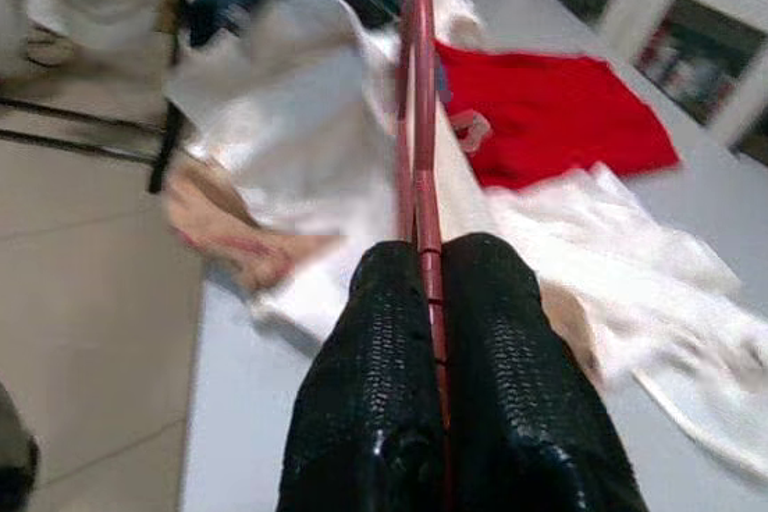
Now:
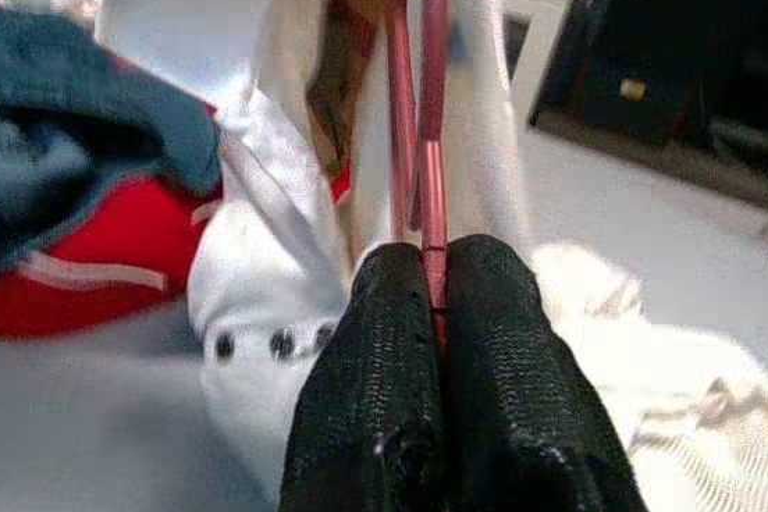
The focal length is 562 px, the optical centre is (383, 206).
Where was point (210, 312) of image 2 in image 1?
hidden
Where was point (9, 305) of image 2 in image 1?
hidden
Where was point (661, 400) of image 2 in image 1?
[698, 339]
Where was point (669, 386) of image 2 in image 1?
[710, 334]
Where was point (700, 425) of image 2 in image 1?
[724, 369]
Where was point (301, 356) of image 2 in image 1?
[462, 218]
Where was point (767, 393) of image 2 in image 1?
out of view
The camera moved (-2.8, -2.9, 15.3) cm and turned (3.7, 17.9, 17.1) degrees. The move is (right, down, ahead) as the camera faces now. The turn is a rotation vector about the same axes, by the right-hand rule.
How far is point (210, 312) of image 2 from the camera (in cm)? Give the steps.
Same point in image 1: hidden, so can't triangulate
Depth by eye ≈ 25.0 cm
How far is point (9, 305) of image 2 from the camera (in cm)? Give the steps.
Same point in image 1: hidden, so can't triangulate
Depth by eye ≈ 23.7 cm
